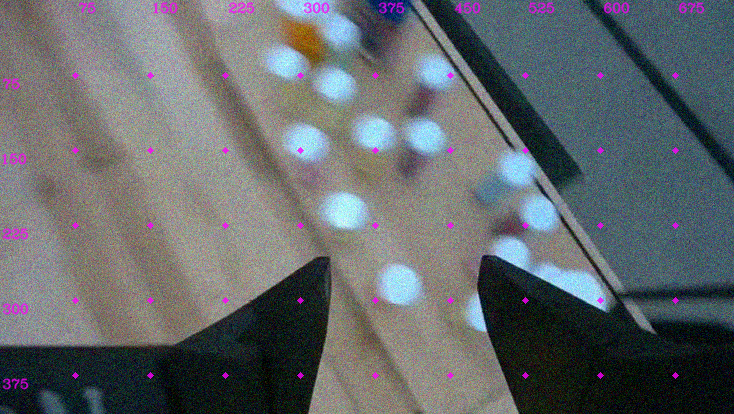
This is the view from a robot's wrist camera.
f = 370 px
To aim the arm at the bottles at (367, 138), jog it 14 millimetres left and 10 millimetres up.
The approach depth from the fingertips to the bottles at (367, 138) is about 168 millimetres.
